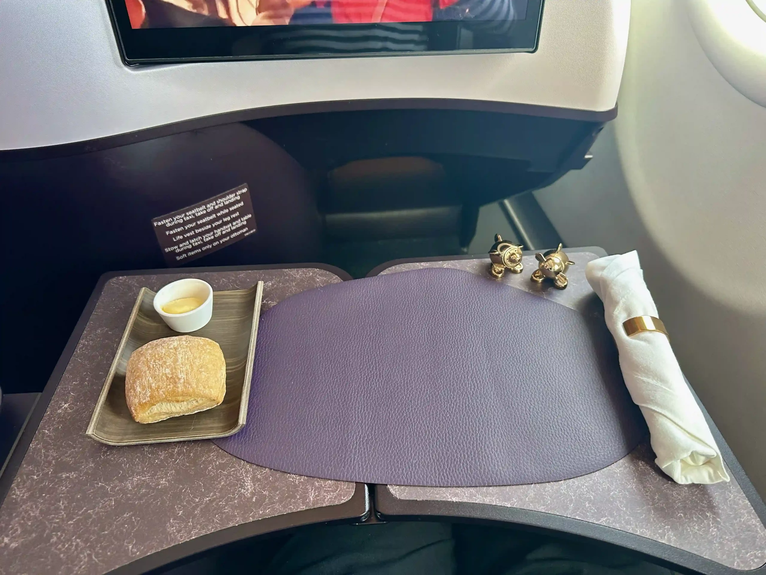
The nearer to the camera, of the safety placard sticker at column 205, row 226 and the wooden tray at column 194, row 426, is the wooden tray.
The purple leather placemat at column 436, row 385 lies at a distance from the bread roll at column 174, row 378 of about 24.0 cm.
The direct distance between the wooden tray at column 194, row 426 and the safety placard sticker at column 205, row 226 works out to 27.4 cm.
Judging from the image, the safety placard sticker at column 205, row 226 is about 11.9 cm long.
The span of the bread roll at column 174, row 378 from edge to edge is 9.5 cm.
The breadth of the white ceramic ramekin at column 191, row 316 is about 5.9 cm.
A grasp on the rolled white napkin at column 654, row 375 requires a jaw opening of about 5.0 cm.
